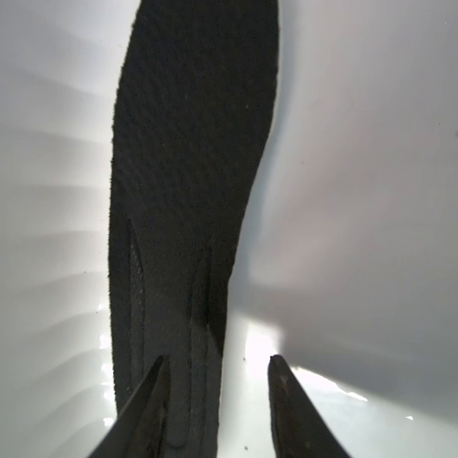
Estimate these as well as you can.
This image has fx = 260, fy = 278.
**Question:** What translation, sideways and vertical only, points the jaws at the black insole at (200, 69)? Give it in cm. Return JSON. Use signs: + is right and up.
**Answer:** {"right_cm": -0.8, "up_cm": 9.3}

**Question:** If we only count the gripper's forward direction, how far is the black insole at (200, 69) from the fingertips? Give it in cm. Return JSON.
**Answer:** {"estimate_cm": 5.1}

